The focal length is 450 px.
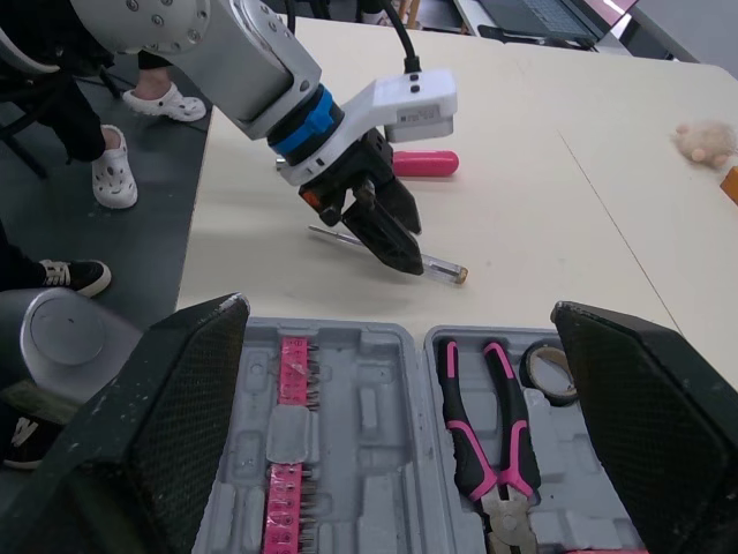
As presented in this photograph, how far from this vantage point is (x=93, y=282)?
3.476ft

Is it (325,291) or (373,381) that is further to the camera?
(325,291)

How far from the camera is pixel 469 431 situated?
26.4 cm

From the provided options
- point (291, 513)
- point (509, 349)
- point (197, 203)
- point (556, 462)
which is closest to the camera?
point (291, 513)

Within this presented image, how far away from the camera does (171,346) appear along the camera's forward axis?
68 mm

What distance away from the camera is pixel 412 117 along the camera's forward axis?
0.266m

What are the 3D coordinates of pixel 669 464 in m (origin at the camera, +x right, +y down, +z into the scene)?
(0.043, 0.027, 0.064)

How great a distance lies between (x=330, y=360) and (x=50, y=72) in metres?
0.234

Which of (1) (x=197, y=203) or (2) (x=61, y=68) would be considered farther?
(1) (x=197, y=203)

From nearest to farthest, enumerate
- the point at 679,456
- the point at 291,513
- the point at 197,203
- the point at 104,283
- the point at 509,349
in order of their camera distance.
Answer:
the point at 679,456, the point at 291,513, the point at 509,349, the point at 197,203, the point at 104,283

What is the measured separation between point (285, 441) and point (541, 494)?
5.82 inches

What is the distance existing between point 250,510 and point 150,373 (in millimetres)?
191

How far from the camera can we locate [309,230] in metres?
0.368

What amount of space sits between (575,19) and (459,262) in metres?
0.952

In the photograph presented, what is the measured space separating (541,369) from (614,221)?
0.219m

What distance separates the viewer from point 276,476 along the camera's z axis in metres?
0.233

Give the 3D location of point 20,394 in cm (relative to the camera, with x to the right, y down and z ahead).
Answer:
(-24.5, 8.0, 31.4)

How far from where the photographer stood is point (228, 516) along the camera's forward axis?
21.9 cm

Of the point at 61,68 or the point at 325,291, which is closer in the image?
the point at 61,68

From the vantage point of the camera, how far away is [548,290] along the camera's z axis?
0.365 m

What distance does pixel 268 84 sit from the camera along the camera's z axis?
256 millimetres

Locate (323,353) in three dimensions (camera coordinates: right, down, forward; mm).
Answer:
(-30, 48, 294)

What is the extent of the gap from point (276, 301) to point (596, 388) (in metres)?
0.259
